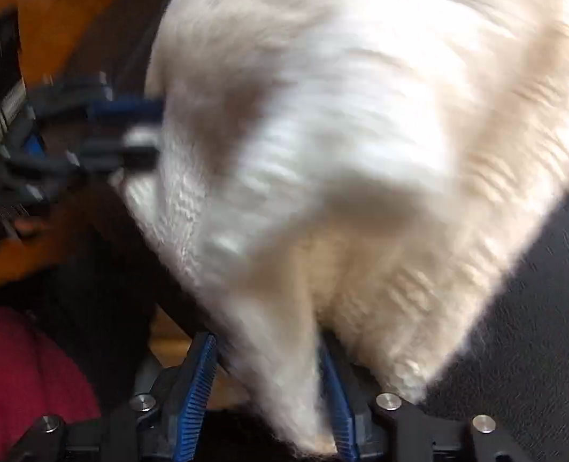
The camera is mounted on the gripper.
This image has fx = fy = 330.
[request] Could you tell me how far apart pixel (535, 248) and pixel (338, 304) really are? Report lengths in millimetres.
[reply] 86 millimetres
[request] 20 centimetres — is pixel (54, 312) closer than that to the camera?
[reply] No
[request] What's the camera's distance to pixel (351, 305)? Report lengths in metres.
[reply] 0.102 metres
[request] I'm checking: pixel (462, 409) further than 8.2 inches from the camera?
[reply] No
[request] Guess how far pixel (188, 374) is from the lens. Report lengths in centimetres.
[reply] 8.3 centimetres
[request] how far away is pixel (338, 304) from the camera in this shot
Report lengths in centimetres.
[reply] 10.6 centimetres
